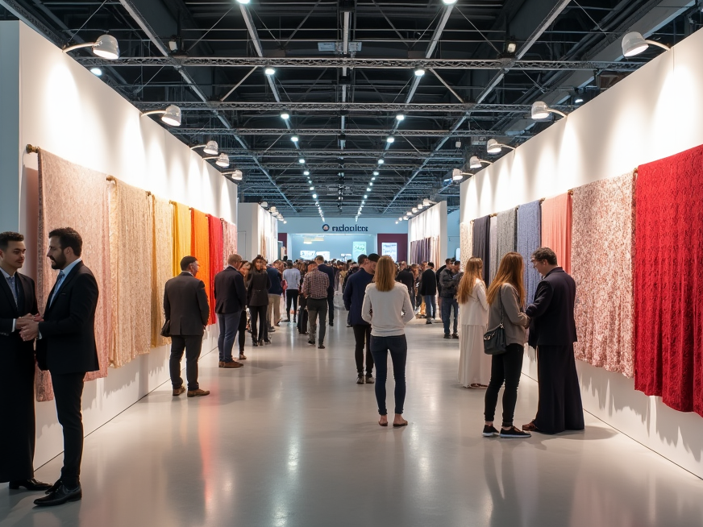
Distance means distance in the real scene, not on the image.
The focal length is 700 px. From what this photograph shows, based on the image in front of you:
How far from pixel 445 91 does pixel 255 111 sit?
488 centimetres

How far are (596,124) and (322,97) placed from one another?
1005 centimetres

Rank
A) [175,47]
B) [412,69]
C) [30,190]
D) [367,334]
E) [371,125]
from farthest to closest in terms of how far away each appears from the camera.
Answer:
[371,125]
[412,69]
[175,47]
[367,334]
[30,190]

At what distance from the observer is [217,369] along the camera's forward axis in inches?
399

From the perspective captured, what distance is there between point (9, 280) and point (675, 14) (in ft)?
28.9

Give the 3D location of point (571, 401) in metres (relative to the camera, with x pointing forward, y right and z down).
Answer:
(6.48, 2.02, 1.27)

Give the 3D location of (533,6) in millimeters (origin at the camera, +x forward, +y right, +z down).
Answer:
(10792, 2788, -3941)

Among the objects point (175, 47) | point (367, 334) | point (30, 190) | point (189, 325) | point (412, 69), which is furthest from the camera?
point (412, 69)

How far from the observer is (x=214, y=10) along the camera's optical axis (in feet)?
39.1

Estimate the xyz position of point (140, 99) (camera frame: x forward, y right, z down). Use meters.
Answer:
(14.39, -4.35, -3.38)

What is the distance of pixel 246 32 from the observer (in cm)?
1266

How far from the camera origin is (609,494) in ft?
15.5

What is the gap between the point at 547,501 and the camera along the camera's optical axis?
4.54 meters

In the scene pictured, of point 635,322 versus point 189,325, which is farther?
point 189,325

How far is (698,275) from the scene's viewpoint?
4.90 metres

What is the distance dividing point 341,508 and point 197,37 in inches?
390

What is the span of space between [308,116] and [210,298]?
288 inches

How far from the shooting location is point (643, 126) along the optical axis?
6.19 m

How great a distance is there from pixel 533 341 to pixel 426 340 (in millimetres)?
7871

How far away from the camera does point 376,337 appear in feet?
20.8

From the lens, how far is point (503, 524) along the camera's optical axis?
4.13m

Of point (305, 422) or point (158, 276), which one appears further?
point (158, 276)

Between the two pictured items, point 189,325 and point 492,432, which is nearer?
point 492,432
